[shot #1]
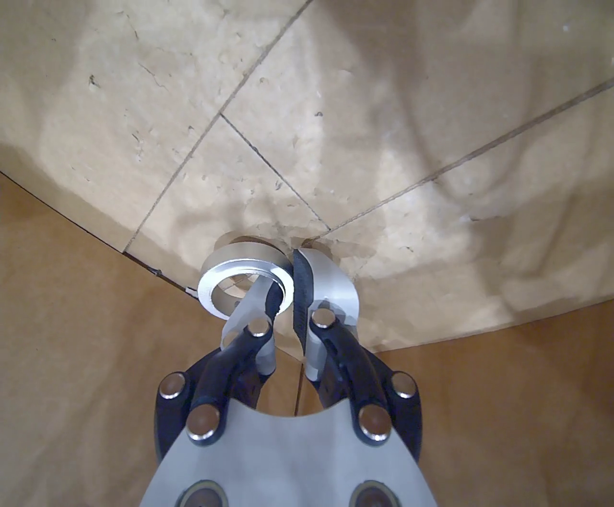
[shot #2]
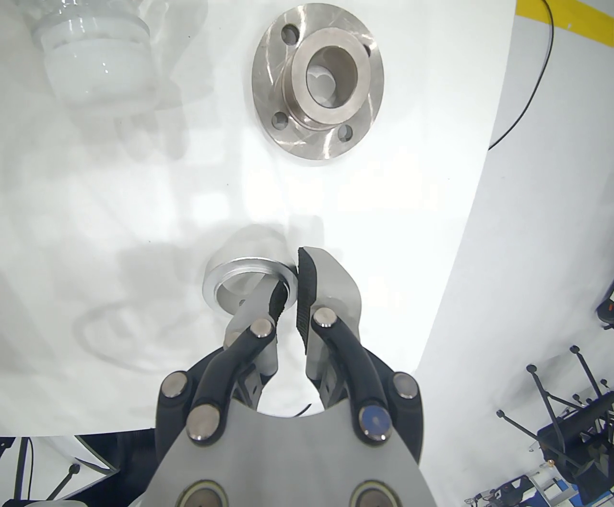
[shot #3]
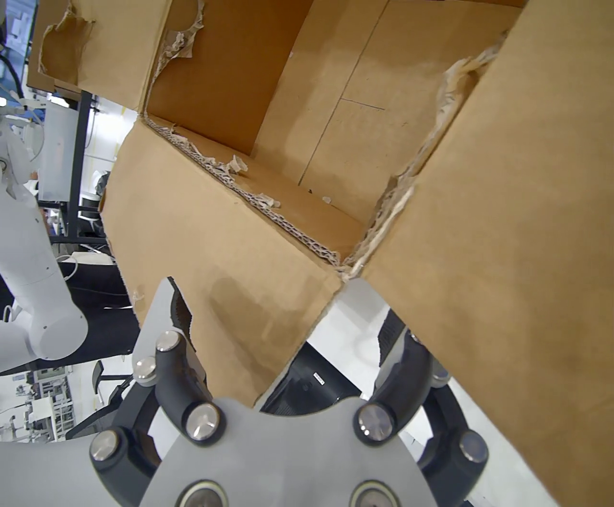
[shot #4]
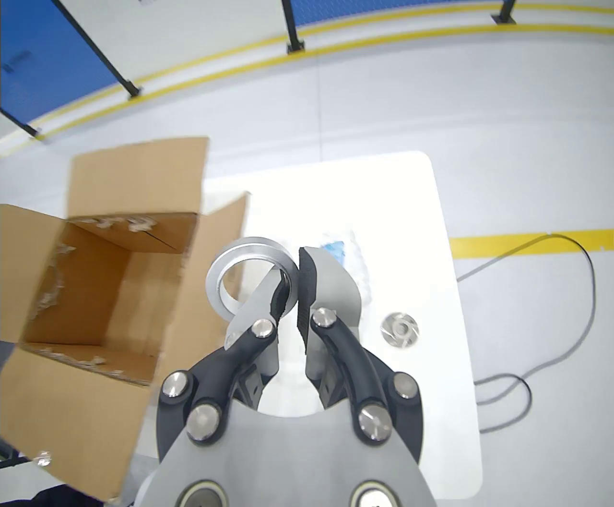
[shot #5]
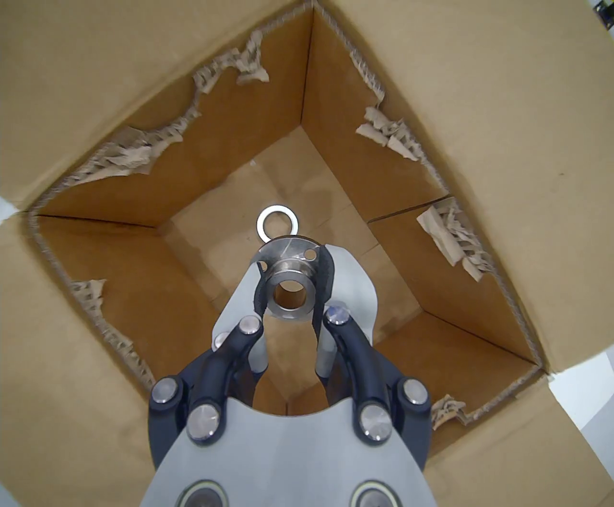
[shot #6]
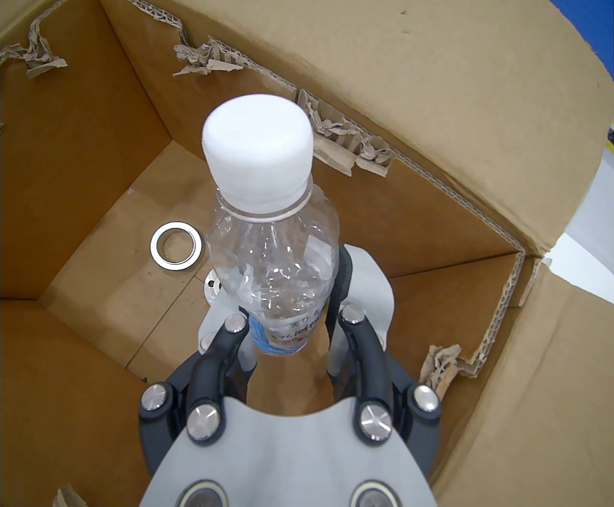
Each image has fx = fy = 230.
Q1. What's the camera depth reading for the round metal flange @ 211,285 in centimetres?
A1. roughly 24.1cm

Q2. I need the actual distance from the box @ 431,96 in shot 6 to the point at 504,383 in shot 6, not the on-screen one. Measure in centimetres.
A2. roughly 14.2cm

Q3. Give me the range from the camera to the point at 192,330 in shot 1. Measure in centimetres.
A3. roughly 15.5cm

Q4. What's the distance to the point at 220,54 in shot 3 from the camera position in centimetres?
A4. roughly 25.5cm

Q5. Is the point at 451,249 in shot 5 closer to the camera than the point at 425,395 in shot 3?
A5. no

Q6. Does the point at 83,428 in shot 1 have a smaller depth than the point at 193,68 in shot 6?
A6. yes

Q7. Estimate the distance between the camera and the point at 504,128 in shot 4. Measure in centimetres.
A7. roughly 110.0cm

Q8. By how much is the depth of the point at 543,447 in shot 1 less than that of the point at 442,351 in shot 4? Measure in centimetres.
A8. 25.5cm

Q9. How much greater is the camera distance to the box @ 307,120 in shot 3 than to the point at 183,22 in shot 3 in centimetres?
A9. roughly 8.8cm

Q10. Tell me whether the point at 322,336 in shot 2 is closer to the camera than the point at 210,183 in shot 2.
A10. yes

